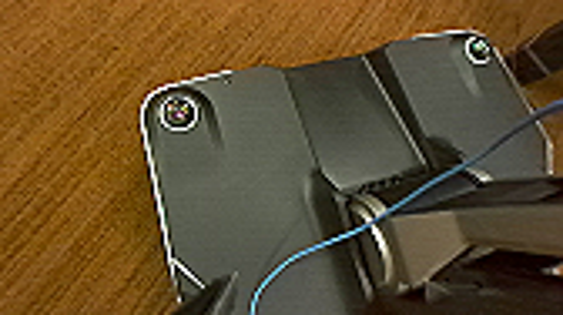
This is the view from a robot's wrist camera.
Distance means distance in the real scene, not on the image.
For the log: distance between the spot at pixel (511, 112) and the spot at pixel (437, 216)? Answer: About 39.2 cm.
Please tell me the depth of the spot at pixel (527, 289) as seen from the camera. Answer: It's roughly 22.6 cm from the lens.
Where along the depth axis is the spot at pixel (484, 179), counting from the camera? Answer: About 36.5 cm.
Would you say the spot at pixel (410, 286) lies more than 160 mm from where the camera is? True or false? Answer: True.
